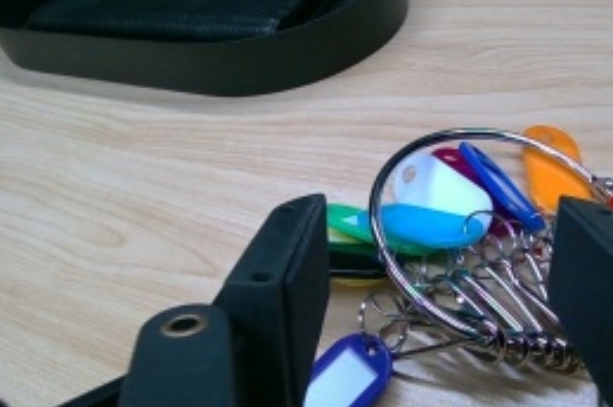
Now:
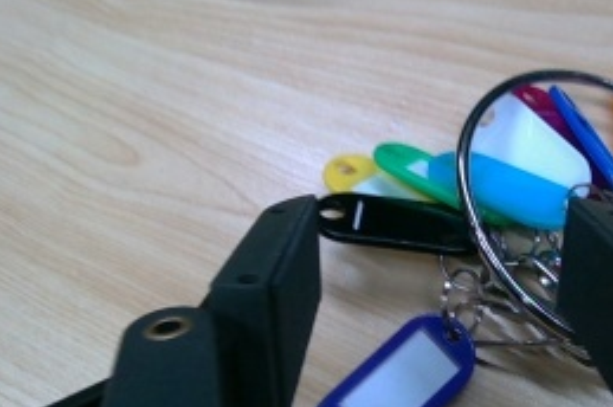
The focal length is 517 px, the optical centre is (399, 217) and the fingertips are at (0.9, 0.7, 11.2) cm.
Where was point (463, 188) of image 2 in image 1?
[374, 220]
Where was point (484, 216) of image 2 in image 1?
[404, 249]
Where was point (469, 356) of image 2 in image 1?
[385, 365]
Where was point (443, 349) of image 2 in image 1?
[364, 362]
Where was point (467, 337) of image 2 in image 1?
[384, 350]
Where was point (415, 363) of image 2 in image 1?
[339, 378]
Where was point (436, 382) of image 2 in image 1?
[355, 392]
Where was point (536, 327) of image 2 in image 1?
[453, 339]
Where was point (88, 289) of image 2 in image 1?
[68, 347]
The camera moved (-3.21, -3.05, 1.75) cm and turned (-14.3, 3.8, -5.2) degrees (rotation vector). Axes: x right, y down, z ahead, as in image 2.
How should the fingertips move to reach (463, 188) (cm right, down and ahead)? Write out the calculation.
In image 1: (374, 220)
Lens distortion: small
Corrected for the turn = (374, 220) rotated by (14.3, -3.8, 5.2) degrees = (344, 84)
Disparity in x = 344 - 463 = -119 px
Pixels from centre = 344 - 399 = -55 px
Depth = (focal length * move right - pixels from centre * move ahead) / disparity = (517 * (-3.21) - (-55) * 1.75) / (-119) = (-1659.57 - (-96.25)) / (-119) = -1563.32 / (-119) = 13.1 cm
Right of the camera = (x - centre x) * depth / focal length = (463 - 399) * 13.1 / 517 = 1.6 cm
Down from the camera = (y - centre y) * depth / focal length = (188 - 217) * 13.1 / 517 = -0.7 cm
Offset = (right, down, depth) - fingertips = (1.6, -0.7, 13.1) - (0.9, 0.7, 11.2) = (0.7, -1.4, 1.9) cm
Between the fingers? no
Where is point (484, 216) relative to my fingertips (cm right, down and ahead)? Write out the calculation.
In image 1: (404, 249)
Lens distortion: small
Corrected for the turn = (404, 249) rotated by (14.3, -3.8, 5.2) degrees = (372, 118)
Disparity in x = 372 - 484 = -112 px
Pixels from centre = 372 - 399 = -27 px
Depth = (focal length * move right - pixels from centre * move ahead) / disparity = (517 * (-3.21) - (-27) * 1.75) / (-112) = (-1659.57 - (-47.25)) / (-112) = -1612.32 / (-112) = 14.4 cm
Right of the camera = (x - centre x) * depth / focal length = (484 - 399) * 14.4 / 517 = 2.4 cm
Down from the camera = (y - centre y) * depth / focal length = (216 - 217) * 14.4 / 517 = 0.0 cm
Offset = (right, down, depth) - fingertips = (2.4, 0.0, 14.4) - (0.9, 0.7, 11.2) = (1.5, -0.7, 3.2) cm
Between the fingers? no
